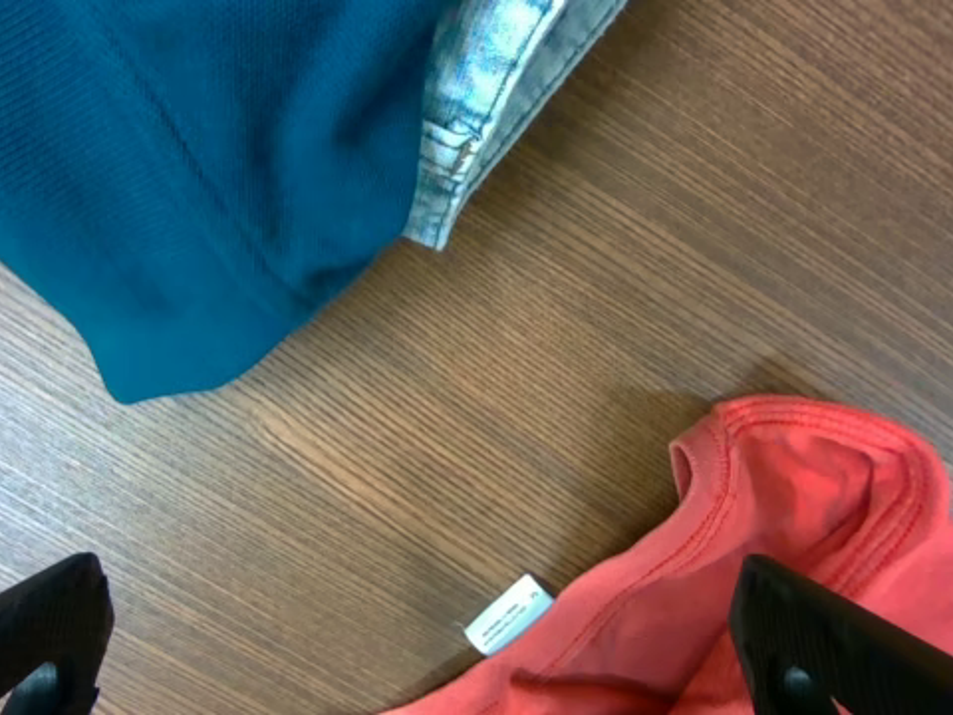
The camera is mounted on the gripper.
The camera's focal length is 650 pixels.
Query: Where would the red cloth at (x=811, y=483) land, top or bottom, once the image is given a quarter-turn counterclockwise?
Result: top
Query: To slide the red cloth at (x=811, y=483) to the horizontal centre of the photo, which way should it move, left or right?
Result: left
